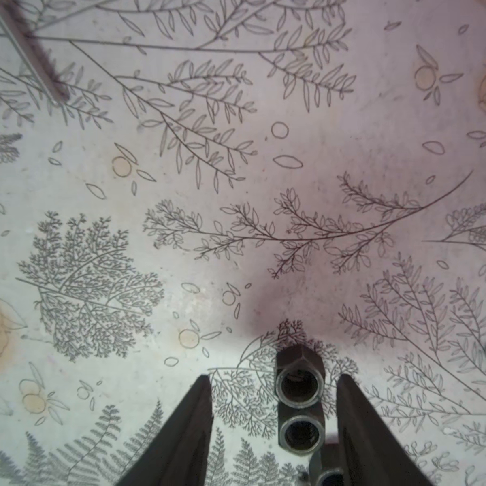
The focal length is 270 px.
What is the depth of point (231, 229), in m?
0.112
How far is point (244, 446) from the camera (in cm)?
13.4
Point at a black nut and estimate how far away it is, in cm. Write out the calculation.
Pixel: (299, 363)
Edges: (276, 375), (325, 377)
Size in the image = sqrt((325 - 276)**2 + (377 - 375)**2) = 49 px
Real size ~ 2.0 cm
Distance = focal length * real size / size in the image = 270 * 2.0 / 49 = 11.0 cm
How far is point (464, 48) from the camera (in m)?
0.098
